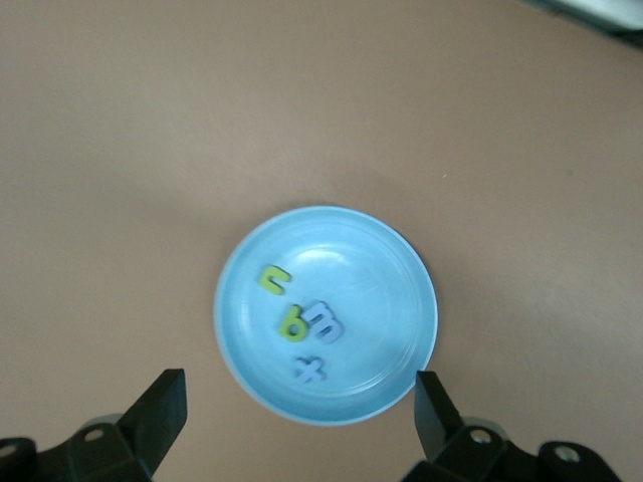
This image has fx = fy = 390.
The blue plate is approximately 0.20 metres in width.
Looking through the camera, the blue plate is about 0.36 metres away.
